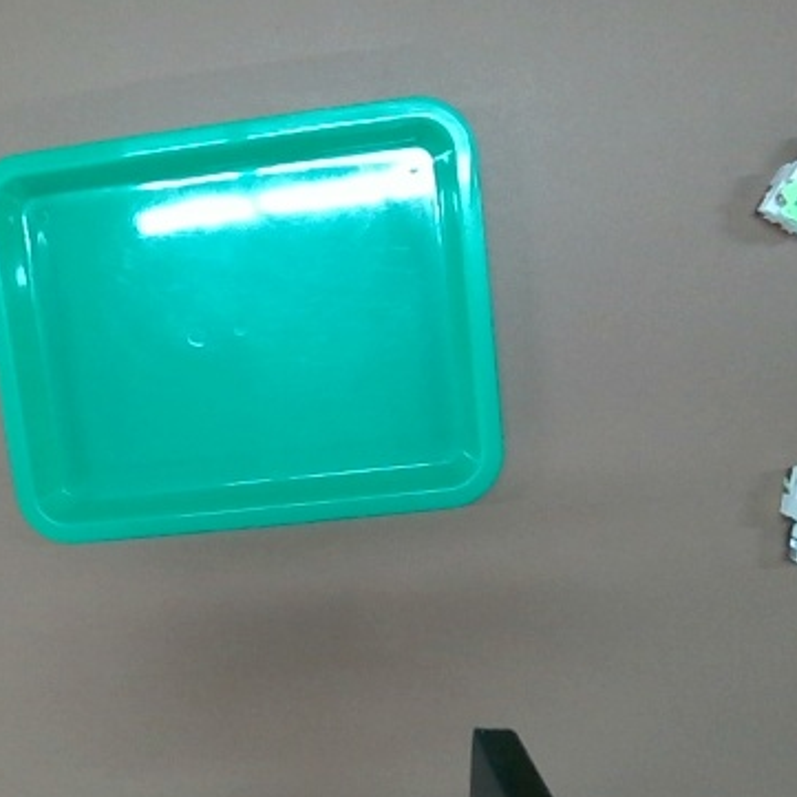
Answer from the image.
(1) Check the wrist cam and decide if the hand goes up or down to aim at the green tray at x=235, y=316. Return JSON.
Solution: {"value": "up"}
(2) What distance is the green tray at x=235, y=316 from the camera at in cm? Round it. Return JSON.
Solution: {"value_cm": 59}
